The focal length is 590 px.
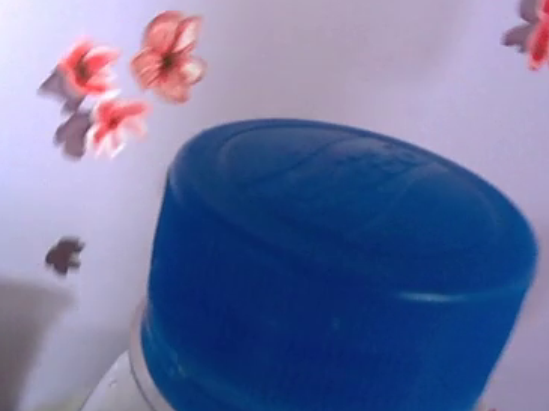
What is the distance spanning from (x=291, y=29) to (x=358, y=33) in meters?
0.06

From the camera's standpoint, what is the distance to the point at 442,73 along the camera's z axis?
1.784ft

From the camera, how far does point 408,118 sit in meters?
0.56

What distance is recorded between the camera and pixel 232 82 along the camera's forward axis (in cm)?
49.9

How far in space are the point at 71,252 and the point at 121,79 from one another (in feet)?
0.55

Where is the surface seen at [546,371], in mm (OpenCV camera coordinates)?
(352, 215, 774)

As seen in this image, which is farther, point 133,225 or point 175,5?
point 133,225

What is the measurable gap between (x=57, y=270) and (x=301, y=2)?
0.32m

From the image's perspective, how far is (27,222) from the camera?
507mm

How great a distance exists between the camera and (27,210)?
0.50 m

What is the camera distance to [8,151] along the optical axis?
18.74 inches

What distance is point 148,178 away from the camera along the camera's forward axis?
51.9cm

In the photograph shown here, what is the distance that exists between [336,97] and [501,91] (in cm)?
15.8

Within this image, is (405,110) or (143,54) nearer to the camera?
(143,54)

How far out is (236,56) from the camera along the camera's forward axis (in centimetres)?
49.1

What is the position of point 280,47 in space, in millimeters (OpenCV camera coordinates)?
(4, -127, 497)
